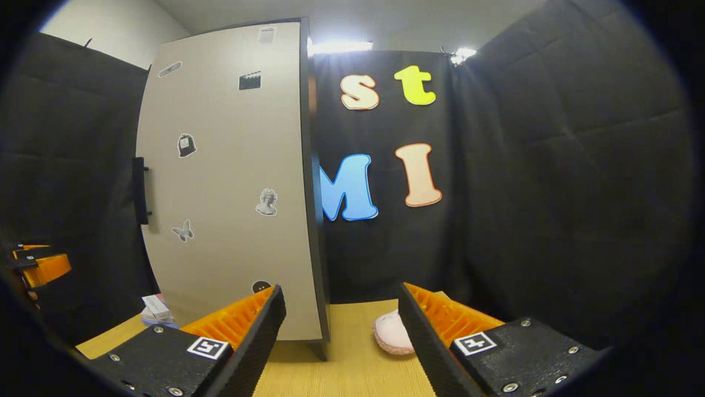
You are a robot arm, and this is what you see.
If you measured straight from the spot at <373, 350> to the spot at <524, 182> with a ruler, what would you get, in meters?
0.729 m
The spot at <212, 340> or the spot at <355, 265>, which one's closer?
The spot at <212, 340>
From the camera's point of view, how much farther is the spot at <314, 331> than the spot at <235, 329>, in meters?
0.297 m
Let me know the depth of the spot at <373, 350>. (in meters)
0.512 m
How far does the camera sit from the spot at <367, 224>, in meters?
0.895 m
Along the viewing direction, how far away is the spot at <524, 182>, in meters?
0.628 m
